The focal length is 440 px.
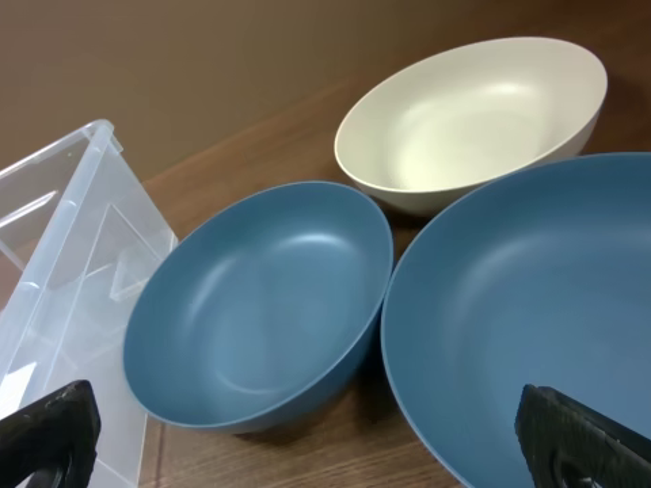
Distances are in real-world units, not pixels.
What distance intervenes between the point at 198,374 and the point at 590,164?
0.955 ft

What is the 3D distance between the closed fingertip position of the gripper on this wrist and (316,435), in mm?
178

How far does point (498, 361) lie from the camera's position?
0.24 metres

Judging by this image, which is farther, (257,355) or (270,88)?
(270,88)

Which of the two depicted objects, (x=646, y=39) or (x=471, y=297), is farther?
(x=646, y=39)

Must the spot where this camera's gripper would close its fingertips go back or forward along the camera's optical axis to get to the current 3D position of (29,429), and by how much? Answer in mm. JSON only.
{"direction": "back", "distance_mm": 24}

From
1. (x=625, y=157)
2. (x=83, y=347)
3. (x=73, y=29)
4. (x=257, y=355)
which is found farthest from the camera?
(x=73, y=29)

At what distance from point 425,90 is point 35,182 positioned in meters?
0.39

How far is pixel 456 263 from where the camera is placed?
27.3 centimetres

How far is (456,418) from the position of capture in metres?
0.22

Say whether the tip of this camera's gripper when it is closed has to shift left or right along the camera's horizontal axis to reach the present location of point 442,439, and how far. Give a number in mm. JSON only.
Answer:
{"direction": "right", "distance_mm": 54}

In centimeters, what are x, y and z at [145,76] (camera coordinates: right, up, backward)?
(-22.7, 21.2, -54.8)

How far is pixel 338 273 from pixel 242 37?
14.41 inches

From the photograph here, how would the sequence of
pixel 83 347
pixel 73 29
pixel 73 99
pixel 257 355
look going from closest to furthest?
pixel 83 347 → pixel 257 355 → pixel 73 29 → pixel 73 99

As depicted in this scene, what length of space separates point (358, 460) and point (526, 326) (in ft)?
0.39

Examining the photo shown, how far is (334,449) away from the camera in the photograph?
0.25 metres

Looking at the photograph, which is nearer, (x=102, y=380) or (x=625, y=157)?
(x=625, y=157)

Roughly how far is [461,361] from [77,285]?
0.788 feet

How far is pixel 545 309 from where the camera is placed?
0.25 meters

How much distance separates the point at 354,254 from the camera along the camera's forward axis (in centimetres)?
34.3

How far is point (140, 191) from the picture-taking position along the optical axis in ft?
1.35

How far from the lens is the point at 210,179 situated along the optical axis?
1.764ft

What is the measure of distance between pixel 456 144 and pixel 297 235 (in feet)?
0.53

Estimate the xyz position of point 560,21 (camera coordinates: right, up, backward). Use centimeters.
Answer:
(25.1, 23.8, -46.8)

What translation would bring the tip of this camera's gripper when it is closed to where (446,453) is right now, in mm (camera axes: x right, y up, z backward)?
(53, -54, -91)

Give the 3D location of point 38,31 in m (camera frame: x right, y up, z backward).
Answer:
(-0.331, 0.245, -0.497)

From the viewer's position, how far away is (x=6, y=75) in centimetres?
51.6
